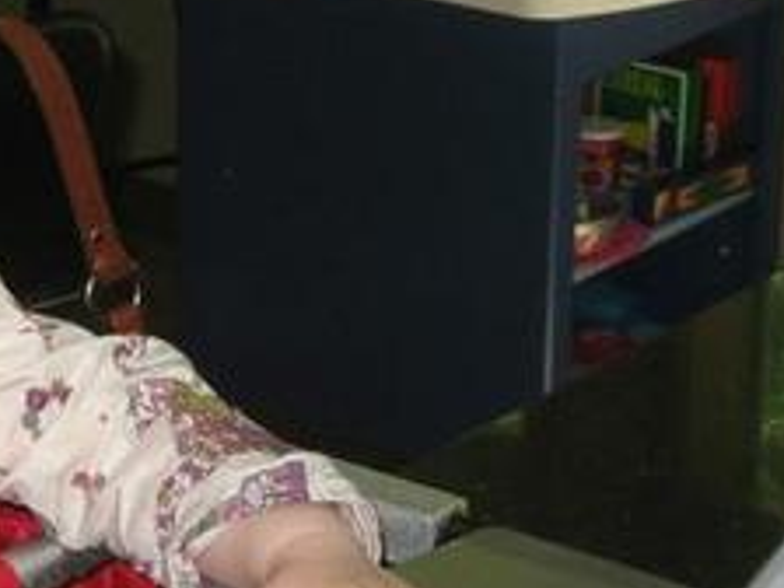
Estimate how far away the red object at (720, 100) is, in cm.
310.9
